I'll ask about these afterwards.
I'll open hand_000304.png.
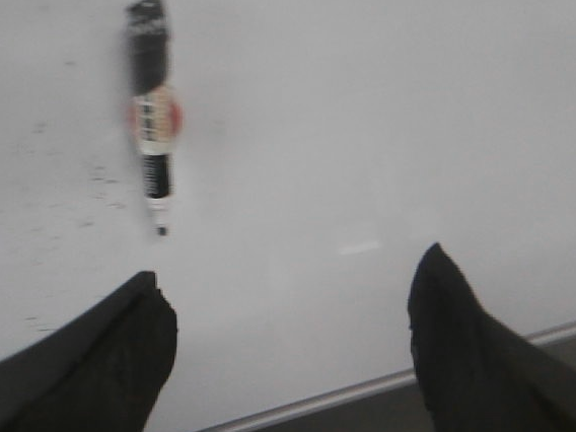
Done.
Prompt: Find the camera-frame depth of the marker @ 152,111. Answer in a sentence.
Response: Judging by eye, the marker @ 152,111 is 0.268 m from the camera.

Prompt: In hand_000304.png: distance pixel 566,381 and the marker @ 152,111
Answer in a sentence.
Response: From pixel 566,381 to the marker @ 152,111 it is 0.240 m.

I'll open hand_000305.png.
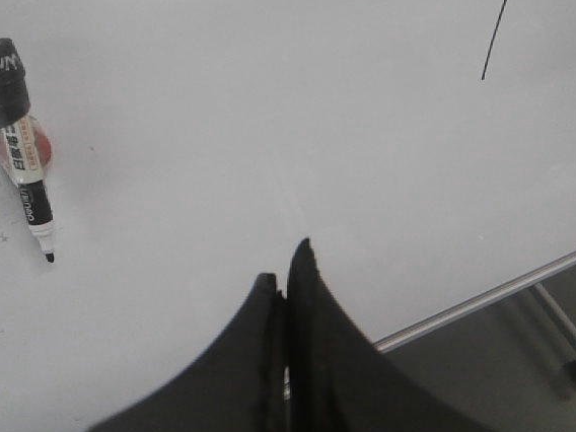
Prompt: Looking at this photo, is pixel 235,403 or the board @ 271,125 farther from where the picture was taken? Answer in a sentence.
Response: In terms of distance to the camera, between pixel 235,403 and the board @ 271,125 the larger belongs to the board @ 271,125.

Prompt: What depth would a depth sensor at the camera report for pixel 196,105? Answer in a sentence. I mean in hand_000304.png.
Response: The range from the camera to pixel 196,105 is 0.297 m.

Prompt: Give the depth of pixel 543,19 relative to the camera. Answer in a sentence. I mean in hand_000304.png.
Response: Relative to the camera, pixel 543,19 sits at a depth of 0.308 m.

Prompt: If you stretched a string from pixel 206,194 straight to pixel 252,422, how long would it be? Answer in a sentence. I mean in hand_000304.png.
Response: The straight-line distance between pixel 206,194 and pixel 252,422 is 0.212 m.

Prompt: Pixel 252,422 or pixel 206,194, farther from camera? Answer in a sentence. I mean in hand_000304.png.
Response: Ranking pixel 252,422 and pixel 206,194 by depth, the farther comes out as pixel 252,422.

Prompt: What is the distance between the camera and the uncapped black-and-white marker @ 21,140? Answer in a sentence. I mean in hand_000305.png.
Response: The uncapped black-and-white marker @ 21,140 lies at roughly 0.285 m from the camera.

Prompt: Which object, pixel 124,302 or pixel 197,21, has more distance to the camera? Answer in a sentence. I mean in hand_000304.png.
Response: Between pixel 124,302 and pixel 197,21, the greater distance from the camera belongs to pixel 197,21.

